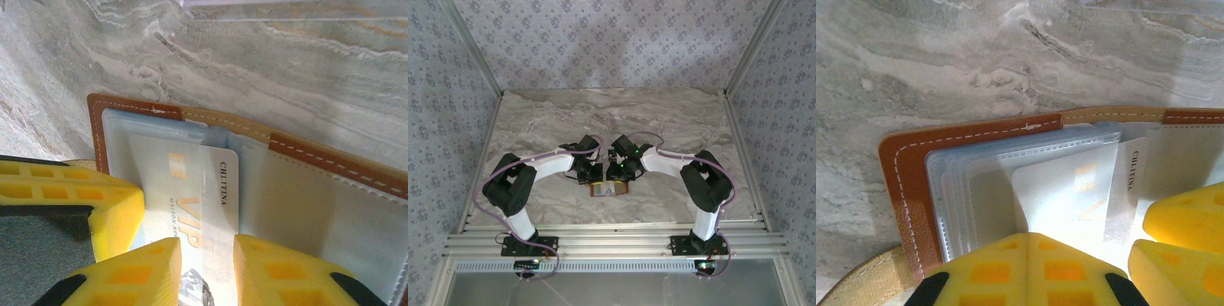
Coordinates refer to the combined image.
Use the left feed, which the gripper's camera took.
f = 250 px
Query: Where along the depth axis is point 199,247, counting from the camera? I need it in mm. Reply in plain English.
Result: From the viewpoint of this photo, point 199,247 is 111 mm away.
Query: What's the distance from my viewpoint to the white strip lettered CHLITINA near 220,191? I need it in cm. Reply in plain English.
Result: Along the camera's viewing axis, the white strip lettered CHLITINA near 220,191 is 9.6 cm out.
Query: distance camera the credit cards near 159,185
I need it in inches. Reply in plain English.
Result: Measured from the camera, the credit cards near 159,185 is 4.5 in away.
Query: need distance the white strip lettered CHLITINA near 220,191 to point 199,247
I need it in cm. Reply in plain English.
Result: In the real scene, the white strip lettered CHLITINA near 220,191 and point 199,247 are separated by 3.2 cm, point to point.
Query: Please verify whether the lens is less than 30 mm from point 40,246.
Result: no
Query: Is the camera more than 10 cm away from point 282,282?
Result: no
